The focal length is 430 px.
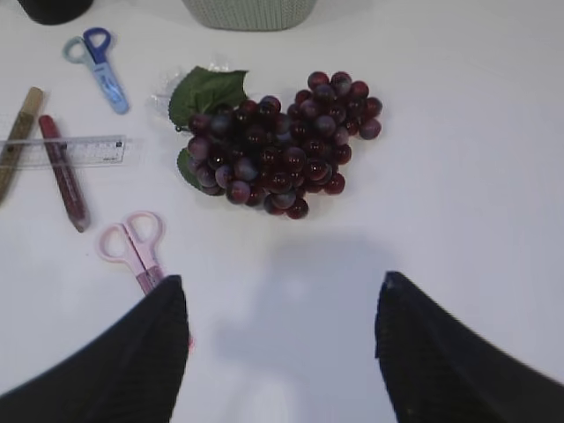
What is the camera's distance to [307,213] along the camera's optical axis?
13.79 inches

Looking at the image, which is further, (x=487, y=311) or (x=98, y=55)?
(x=98, y=55)

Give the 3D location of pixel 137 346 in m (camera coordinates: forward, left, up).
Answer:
(0.082, 0.028, -0.029)

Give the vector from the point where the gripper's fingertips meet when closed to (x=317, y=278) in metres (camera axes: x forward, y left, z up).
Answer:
(0.213, -0.028, -0.040)

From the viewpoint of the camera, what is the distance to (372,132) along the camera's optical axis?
14.89 inches

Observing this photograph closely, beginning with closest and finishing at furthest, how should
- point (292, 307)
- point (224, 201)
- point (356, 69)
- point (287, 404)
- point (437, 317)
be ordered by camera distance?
point (437, 317), point (287, 404), point (292, 307), point (224, 201), point (356, 69)

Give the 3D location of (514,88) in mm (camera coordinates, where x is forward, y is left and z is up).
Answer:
(403, -213, 98)

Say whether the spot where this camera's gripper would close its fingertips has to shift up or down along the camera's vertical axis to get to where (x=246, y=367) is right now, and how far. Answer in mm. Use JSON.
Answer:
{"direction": "down", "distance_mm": 98}

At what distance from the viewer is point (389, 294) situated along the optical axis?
4.17 inches

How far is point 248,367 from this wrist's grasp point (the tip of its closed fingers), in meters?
0.213

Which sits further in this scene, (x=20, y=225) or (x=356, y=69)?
(x=356, y=69)

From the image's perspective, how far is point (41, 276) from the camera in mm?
350

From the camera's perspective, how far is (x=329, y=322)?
0.320 meters

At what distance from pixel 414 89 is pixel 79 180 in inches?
12.55

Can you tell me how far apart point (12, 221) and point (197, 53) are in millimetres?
236

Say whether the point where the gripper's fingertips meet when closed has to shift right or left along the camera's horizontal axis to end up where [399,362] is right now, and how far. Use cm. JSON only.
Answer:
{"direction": "right", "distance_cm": 2.8}

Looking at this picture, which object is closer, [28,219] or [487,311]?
[487,311]

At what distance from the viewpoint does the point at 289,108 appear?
37.9 centimetres

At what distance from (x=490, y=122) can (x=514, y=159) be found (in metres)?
0.041

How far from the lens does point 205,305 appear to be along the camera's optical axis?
0.331 m

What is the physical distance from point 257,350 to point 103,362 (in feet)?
0.828

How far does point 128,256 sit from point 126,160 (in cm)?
9.4

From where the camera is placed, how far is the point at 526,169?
1.197 ft

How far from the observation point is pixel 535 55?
0.419 m

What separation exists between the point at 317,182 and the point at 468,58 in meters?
0.213

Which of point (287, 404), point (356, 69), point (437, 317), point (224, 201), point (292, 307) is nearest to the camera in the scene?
point (437, 317)

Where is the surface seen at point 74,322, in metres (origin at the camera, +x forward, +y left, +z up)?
(0.331, 0.159, -0.097)
